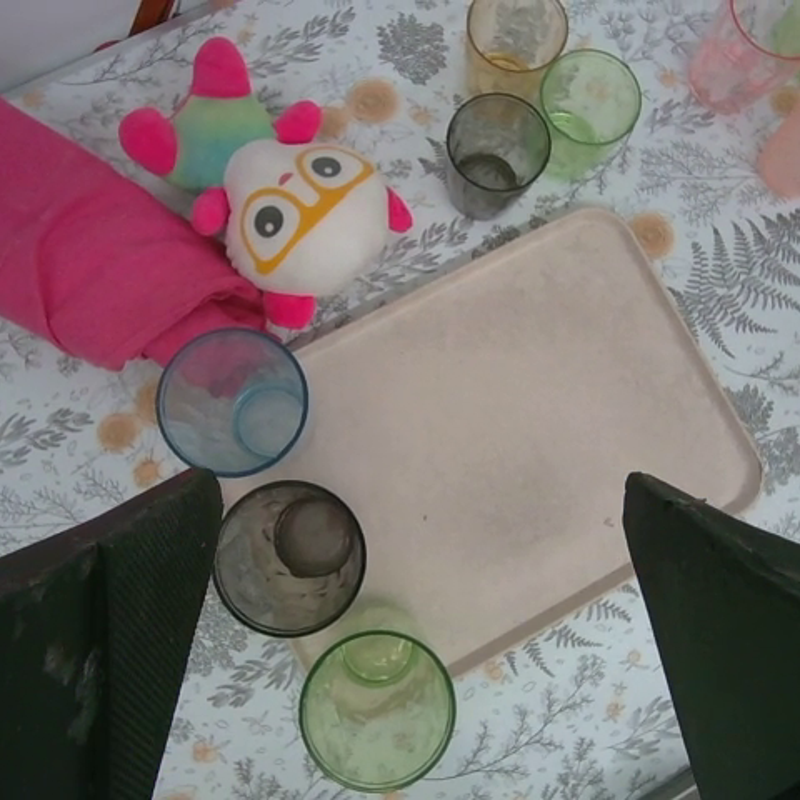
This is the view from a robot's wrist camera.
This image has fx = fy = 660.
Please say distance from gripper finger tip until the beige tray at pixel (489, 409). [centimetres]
About 36.1cm from the beige tray at pixel (489, 409).
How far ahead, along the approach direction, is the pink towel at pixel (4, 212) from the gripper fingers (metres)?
About 0.289m.
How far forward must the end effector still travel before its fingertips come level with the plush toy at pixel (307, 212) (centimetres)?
29.2cm along the approach axis.
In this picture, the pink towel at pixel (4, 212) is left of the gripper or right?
Confirmed: left.
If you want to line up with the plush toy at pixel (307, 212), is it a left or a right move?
Left!
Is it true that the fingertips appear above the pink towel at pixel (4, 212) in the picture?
No.
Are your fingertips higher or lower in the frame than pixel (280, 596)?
The fingertips are higher in the frame.
